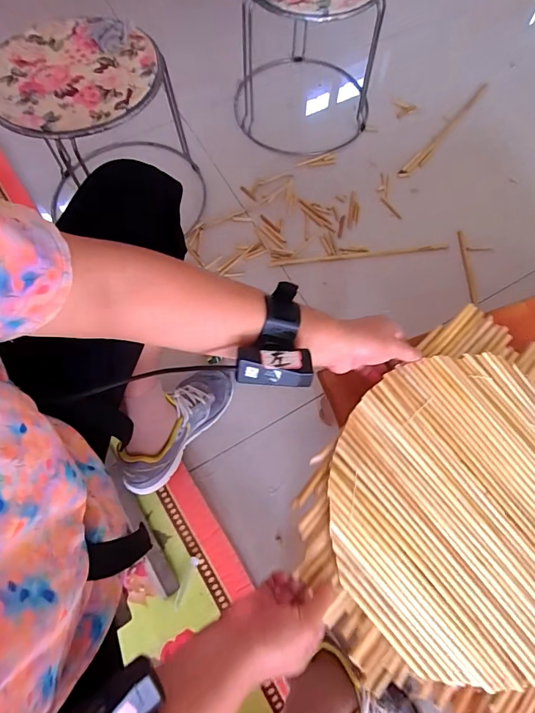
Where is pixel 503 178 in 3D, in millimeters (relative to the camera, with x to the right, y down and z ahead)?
(593, -449, 969)

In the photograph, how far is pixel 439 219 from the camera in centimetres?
93.3

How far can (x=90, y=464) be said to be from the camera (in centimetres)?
43.6

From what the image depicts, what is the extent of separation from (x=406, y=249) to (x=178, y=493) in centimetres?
70.5

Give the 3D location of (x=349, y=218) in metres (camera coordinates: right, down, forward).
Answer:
(0.200, -0.337, 0.949)

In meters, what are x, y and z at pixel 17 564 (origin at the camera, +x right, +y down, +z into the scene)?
(-0.154, 0.127, 0.266)

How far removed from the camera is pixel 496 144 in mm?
993

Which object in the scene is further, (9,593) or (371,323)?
(371,323)

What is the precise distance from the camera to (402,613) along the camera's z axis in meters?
0.432

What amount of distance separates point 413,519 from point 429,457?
7.1cm

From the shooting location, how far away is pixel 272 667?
0.358 m

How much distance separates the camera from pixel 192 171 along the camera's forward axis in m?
0.992

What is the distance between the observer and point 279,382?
37.7 cm

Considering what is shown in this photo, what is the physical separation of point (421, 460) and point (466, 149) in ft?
2.947

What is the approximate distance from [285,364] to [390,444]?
18.7 centimetres

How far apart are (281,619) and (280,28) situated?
4.321 feet

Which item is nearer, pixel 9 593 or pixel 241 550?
pixel 9 593

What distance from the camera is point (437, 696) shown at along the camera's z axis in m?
0.429

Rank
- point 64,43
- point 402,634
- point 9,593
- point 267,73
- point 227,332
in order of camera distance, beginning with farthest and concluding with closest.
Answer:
point 267,73 > point 64,43 > point 402,634 > point 227,332 > point 9,593

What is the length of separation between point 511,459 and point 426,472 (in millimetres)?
114

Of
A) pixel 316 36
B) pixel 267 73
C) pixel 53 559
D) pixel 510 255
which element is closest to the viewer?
pixel 53 559

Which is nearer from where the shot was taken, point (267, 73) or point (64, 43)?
point (64, 43)

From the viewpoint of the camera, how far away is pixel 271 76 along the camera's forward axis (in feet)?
4.203
